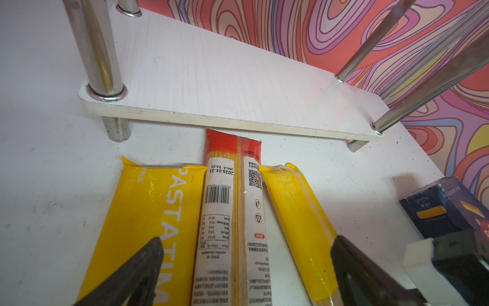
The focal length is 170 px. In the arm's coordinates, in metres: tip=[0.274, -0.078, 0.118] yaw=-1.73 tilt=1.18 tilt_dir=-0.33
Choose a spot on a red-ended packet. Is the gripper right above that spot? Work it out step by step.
Red-ended packet: pixel (231, 275)
Spot straight below the gripper: (210, 267)
Offset right in the picture ≈ 0.020 m
Offset up in the picture ≈ -0.005 m
Picture right, in the arm's axes = (cos(yaw), sin(yaw)) = (cos(-1.73), sin(-1.73)) = (-0.159, -0.987)
Picture up, in the arm's axes = (-sin(yaw), cos(yaw)) = (0.987, -0.159)
Move = offset right × picture right + offset up × picture up = 0.020 × (-0.159, -0.987) + (-0.005) × (0.987, -0.159) = (-0.008, -0.019) m
New position = tip + move = (0.274, -0.078) + (-0.008, -0.019) = (0.266, -0.097) m
Length of the move = √((-0.008)² + (-0.019)²) = 0.021 m
Lined up (within 0.02 m)? 0.021 ≥ 0.02, so no
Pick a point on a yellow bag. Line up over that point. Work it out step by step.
Yellow bag: pixel (155, 206)
Spot straight below the gripper: (210, 267)
Offset right in the picture ≈ -0.058 m
Offset up in the picture ≈ 0.043 m
Picture right, in the arm's axes = (cos(yaw), sin(yaw)) = (cos(-1.73), sin(-1.73)) = (-0.159, -0.987)
Picture up, in the arm's axes = (-sin(yaw), cos(yaw)) = (0.987, -0.159)
Move = offset right × picture right + offset up × picture up = -0.058 × (-0.159, -0.987) + 0.043 × (0.987, -0.159) = (0.052, 0.050) m
New position = tip + move = (0.274, -0.078) + (0.052, 0.050) = (0.326, -0.028) m
Length of the move = √(0.052² + 0.050²) = 0.072 m
Lined up before moving (within 0.02 m)? 0.072 ≥ 0.02, so no
